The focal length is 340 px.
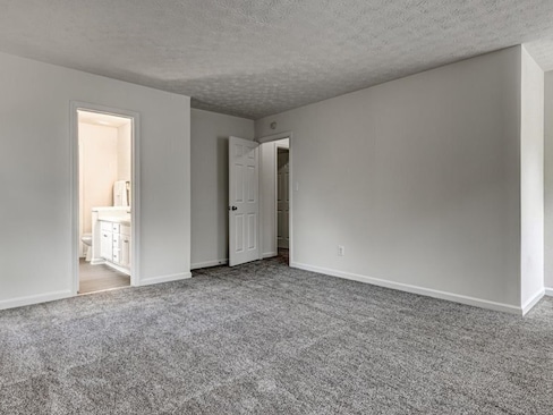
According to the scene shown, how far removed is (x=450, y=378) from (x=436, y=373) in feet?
0.25

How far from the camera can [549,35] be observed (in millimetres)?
3110

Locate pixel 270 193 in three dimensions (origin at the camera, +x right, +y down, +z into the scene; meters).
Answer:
(-0.13, -0.27, 6.47)

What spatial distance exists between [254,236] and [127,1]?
13.6 feet

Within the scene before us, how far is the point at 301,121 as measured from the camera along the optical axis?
17.2 feet

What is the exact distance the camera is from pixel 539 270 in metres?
3.98

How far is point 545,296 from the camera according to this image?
4.02 metres

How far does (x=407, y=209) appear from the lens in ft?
13.4

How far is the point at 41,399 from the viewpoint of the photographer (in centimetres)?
175

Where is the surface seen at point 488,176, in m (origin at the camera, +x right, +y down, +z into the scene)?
(2.06, -0.30, 3.50)

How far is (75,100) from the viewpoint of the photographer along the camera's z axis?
3576 millimetres

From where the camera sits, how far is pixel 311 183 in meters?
5.15

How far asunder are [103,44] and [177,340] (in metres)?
2.63

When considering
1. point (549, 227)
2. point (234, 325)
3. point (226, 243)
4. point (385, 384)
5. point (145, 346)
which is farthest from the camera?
point (226, 243)

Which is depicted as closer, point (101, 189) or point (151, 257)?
point (151, 257)

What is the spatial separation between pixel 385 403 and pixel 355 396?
0.15 m

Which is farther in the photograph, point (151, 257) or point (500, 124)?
point (151, 257)

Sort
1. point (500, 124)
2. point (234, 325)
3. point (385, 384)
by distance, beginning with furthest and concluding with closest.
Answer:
point (500, 124)
point (234, 325)
point (385, 384)

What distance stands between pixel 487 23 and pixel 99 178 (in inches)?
247

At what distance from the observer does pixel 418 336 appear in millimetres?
2778

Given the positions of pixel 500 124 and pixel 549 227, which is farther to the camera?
pixel 549 227

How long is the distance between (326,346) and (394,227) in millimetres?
2125

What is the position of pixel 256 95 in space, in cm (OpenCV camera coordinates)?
(-28, -152, 467)
